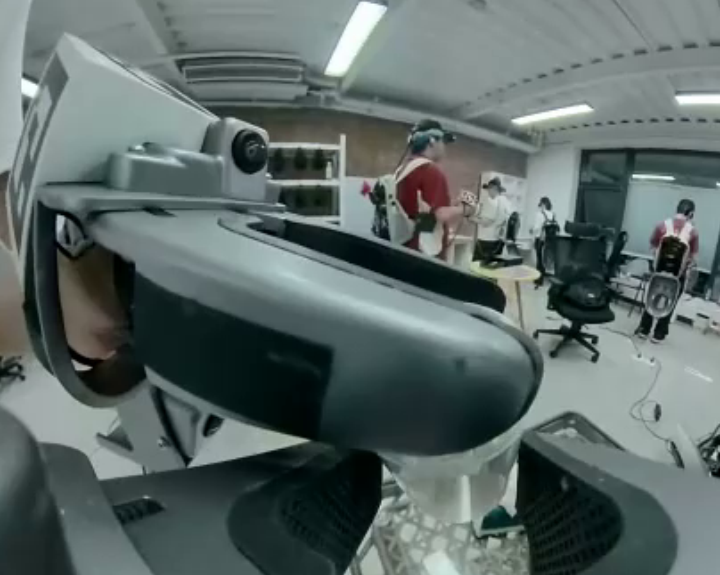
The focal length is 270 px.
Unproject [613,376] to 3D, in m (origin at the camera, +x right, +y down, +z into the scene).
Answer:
(1.862, 0.683, 1.364)

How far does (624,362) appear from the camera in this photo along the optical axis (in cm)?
148.6

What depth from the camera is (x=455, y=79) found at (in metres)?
2.781

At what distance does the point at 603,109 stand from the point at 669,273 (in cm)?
260.5

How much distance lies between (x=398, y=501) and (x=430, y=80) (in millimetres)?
4019

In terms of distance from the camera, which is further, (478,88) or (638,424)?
(478,88)

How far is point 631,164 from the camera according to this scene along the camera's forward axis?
2.635m

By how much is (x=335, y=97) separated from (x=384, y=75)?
66.3 cm

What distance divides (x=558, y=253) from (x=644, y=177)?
2910 mm

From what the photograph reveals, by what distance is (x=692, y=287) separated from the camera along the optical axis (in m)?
1.868

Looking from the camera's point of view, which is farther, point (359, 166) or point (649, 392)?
point (359, 166)

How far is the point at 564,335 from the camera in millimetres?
1888

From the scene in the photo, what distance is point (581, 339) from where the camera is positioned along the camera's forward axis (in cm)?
174.6

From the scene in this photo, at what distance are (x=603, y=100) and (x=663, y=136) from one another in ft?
3.966

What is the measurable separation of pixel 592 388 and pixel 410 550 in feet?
6.046

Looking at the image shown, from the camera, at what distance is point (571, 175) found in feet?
11.767

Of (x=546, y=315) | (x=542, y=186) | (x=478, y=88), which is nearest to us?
(x=546, y=315)

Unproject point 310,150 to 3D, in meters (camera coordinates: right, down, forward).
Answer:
(-0.628, -1.582, 3.091)

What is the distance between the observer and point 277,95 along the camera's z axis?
10.431 feet

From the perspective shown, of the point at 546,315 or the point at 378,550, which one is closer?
the point at 378,550

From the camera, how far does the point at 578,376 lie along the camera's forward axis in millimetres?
1477

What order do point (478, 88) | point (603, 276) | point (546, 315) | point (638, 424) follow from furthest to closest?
point (478, 88)
point (546, 315)
point (603, 276)
point (638, 424)

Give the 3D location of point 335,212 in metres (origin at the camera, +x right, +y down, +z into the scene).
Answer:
(-0.316, -0.920, 3.387)
